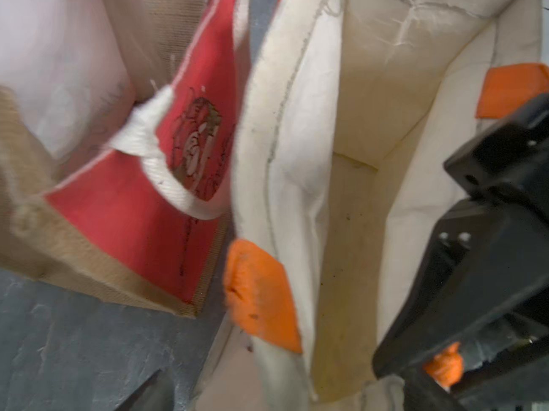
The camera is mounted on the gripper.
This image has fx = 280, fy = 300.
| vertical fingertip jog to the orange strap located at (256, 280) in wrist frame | 20 mm up |
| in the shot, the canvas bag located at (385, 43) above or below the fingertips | above |
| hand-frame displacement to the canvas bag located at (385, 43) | 80 mm to the right; 103 mm up; 215 mm forward |
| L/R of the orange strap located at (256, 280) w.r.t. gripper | left |
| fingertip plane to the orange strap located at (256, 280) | 23 mm |
